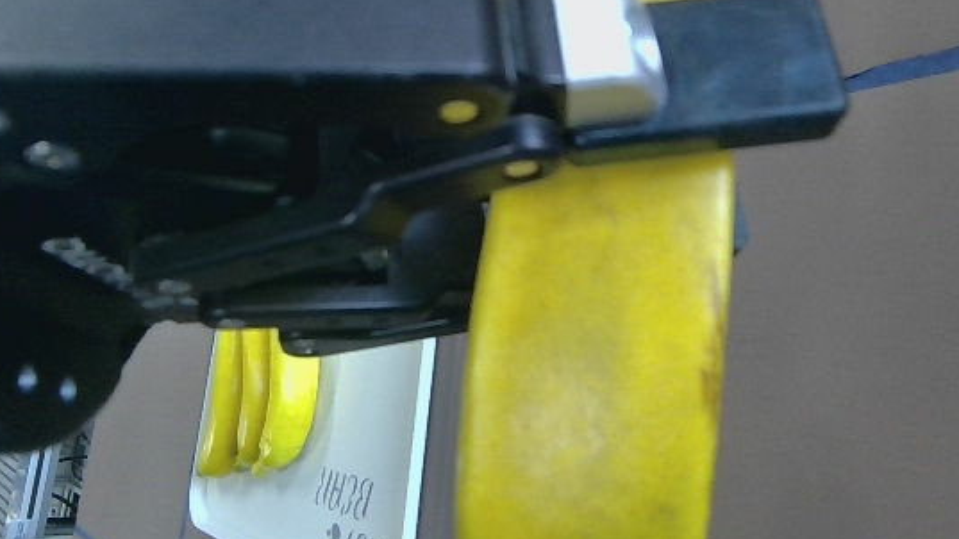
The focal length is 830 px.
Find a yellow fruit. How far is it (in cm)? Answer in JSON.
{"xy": [295, 375], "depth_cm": 66.2}
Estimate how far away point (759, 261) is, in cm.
37.9
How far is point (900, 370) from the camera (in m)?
0.32
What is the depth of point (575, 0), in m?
0.11
